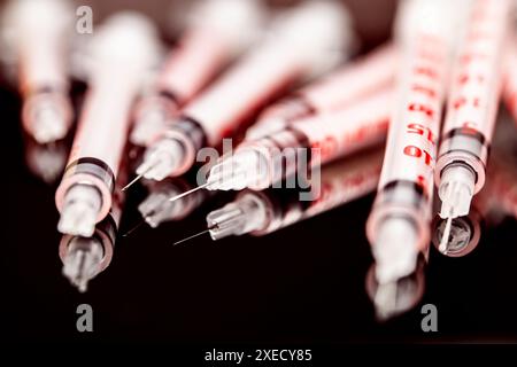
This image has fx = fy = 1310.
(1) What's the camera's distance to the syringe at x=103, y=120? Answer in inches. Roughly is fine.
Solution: around 8 in
